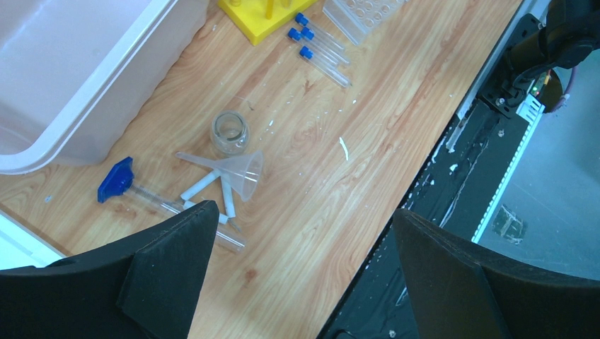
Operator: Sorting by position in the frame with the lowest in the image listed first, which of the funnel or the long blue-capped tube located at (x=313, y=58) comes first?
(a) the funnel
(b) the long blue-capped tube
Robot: a
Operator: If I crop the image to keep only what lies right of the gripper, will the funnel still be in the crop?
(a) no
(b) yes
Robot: a
